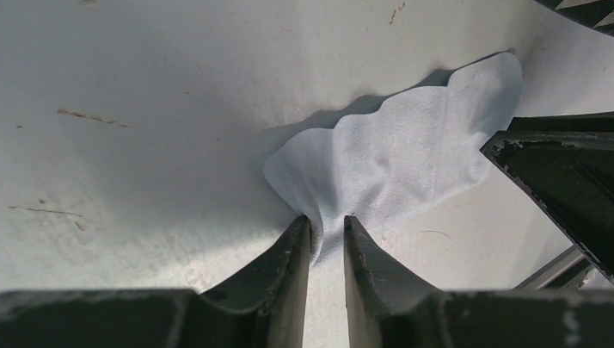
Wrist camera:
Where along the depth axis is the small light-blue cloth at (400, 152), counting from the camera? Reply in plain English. It's about 6.2 inches away.
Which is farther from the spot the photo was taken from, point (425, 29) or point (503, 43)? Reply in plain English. That would be point (503, 43).
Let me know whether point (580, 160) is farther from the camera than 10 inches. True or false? False.
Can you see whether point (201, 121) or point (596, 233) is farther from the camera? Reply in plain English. The farther one is point (596, 233).
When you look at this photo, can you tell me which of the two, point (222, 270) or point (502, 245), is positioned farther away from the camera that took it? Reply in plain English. That would be point (502, 245).
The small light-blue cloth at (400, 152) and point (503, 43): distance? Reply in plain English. Somewhere around 2.6 inches.
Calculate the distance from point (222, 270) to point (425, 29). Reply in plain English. Best guess: 4.6 inches.
